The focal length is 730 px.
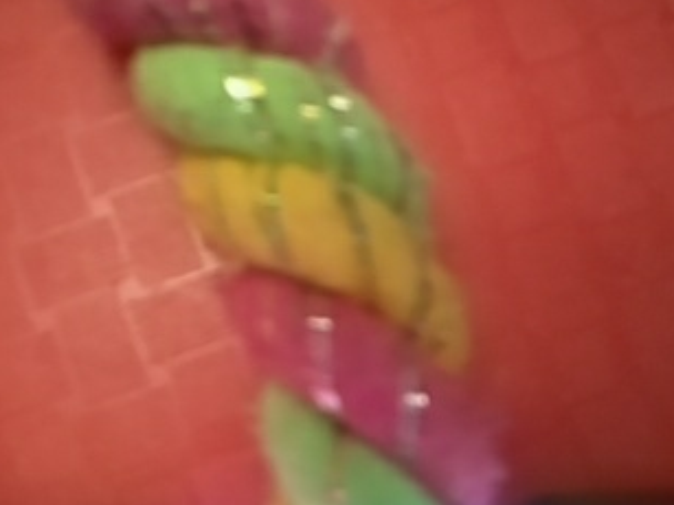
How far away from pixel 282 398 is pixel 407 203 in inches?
0.75

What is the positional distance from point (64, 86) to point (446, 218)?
38 millimetres

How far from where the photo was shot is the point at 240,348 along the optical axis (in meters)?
0.07

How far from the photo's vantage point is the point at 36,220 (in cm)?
6.7

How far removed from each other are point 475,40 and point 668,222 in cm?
2.5

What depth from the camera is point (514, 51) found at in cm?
7.1

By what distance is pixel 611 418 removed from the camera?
0.07m

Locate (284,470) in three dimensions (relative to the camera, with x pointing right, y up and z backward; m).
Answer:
(-0.004, -0.018, -0.059)

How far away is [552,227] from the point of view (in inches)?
2.67

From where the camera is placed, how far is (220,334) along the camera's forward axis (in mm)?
65

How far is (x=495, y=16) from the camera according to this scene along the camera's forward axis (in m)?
0.07

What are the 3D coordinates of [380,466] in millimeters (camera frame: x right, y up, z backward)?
(3, -17, -56)

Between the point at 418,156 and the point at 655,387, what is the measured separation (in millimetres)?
31

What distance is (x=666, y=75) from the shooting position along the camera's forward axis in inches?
2.79

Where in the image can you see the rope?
[332,354]
